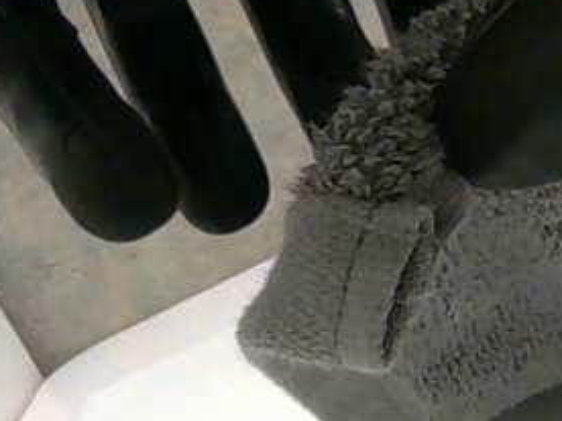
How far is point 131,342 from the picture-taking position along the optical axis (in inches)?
25.46

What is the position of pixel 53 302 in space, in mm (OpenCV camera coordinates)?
(-193, 79, 701)

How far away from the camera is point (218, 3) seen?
669 mm

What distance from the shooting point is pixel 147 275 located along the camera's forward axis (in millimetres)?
702

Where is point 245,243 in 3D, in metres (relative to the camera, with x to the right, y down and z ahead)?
(-0.030, 0.029, 0.702)

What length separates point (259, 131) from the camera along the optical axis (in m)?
0.688

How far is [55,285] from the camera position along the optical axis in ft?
2.294

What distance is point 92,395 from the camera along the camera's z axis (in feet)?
1.787

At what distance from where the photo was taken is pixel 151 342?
612 millimetres

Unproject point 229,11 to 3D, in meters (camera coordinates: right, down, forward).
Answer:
(-0.041, -0.164, 0.669)

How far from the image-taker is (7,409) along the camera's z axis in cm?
60.0

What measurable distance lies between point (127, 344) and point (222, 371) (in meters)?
0.203

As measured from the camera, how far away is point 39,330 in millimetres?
704
